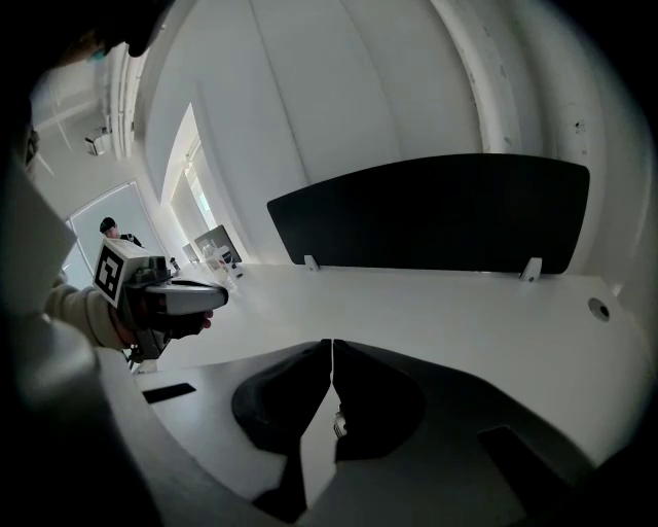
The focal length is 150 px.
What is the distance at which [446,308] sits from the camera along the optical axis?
0.830ft

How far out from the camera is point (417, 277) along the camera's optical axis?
350mm

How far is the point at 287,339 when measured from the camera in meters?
0.31

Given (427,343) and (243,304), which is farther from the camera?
(243,304)

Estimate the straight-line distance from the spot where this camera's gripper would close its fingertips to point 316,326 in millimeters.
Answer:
234

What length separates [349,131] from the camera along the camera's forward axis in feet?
1.14

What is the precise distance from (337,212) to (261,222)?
1.571 ft

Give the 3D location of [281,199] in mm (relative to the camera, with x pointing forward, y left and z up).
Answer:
(421, 148, 188)

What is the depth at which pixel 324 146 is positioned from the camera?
400 millimetres

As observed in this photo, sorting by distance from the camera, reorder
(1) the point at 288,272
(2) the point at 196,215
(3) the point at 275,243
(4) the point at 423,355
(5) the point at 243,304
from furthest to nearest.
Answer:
1. (2) the point at 196,215
2. (3) the point at 275,243
3. (1) the point at 288,272
4. (5) the point at 243,304
5. (4) the point at 423,355

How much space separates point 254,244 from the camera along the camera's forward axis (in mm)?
802

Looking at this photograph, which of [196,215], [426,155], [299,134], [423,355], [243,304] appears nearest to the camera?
[423,355]

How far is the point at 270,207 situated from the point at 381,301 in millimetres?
421

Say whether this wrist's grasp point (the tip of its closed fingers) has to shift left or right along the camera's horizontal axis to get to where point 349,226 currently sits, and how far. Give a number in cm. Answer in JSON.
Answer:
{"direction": "right", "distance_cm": 4.8}

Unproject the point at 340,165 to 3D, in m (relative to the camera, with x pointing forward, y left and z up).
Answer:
(0.413, -0.025, 0.291)

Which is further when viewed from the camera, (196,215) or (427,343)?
(196,215)

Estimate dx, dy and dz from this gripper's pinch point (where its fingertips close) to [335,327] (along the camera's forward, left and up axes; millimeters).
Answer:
(198, -14, -78)

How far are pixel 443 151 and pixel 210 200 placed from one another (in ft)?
4.83

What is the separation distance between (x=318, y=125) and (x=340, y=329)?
21.57 inches

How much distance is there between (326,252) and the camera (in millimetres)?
461

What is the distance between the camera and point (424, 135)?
0.917 ft

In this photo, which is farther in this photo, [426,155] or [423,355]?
[426,155]

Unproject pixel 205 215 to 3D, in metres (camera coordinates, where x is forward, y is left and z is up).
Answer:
(1.208, 1.213, 0.460)

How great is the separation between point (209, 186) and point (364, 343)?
1416mm

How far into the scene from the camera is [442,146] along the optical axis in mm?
274

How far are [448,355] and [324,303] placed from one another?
282 mm

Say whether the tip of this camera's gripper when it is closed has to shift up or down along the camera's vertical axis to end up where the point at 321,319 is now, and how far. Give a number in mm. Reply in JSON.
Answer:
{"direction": "down", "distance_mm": 72}
